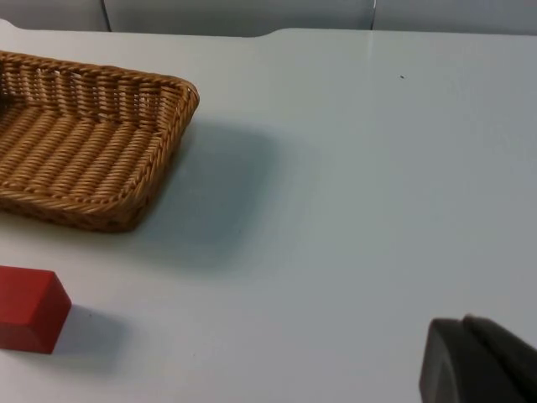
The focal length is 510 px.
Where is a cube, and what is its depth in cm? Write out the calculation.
Position in the image: (34, 300)
Opposite edges: (35, 269), (35, 352)
Size in pixels = 352 - 269 = 83 px
True size ≈ 6.6 cm
Distance = focal length · true size / size in pixels = 510 · 6.6 / 83 = 40.6 cm
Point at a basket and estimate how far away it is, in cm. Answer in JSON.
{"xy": [90, 133], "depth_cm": 57.9}
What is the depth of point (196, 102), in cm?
54.6
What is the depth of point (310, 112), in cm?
62.6
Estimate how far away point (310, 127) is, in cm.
60.8
